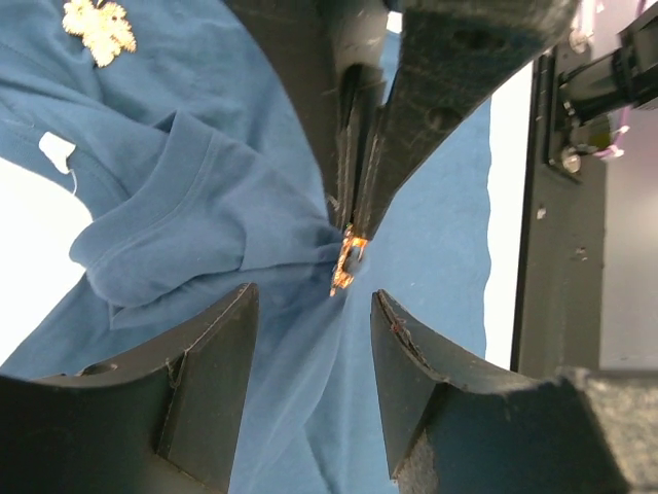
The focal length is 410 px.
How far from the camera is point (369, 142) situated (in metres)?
0.11

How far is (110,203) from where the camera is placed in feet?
0.76

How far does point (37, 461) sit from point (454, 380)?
6.0 cm

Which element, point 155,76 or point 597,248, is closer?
point 155,76

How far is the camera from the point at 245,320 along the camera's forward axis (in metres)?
0.13

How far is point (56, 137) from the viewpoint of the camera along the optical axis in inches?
8.80

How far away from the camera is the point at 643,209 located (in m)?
0.54

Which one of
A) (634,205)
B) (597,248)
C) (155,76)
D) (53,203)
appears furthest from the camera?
(634,205)

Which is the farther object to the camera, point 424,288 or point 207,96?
point 424,288

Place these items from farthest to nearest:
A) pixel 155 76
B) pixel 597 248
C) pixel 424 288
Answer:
pixel 597 248
pixel 424 288
pixel 155 76

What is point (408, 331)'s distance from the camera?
0.10 metres

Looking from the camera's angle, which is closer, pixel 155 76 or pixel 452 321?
pixel 155 76

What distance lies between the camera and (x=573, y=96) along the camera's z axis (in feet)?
1.49

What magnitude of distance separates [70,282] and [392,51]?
296mm

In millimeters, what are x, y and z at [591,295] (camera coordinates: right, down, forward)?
(304, 50, 459)

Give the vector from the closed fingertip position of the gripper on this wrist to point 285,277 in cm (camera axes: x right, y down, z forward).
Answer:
(-2.1, -0.1, 10.8)

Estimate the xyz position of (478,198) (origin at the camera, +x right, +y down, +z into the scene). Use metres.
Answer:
(0.146, -0.052, 0.387)

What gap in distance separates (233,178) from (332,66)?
0.588 ft

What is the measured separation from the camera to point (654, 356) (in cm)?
51.0

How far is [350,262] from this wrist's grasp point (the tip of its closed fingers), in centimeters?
2.1

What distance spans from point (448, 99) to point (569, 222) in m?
0.45

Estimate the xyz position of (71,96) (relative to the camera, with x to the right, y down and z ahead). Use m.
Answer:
(-0.144, -0.088, 0.226)

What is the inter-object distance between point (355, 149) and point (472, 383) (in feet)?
0.23

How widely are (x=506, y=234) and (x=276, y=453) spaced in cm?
29.8

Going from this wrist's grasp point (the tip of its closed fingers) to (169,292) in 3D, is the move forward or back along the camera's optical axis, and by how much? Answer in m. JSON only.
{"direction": "forward", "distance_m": 0.075}

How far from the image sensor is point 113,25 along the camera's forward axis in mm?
245

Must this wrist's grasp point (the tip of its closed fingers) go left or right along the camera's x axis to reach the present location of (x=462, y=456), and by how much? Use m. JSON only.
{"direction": "right", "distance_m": 0.024}
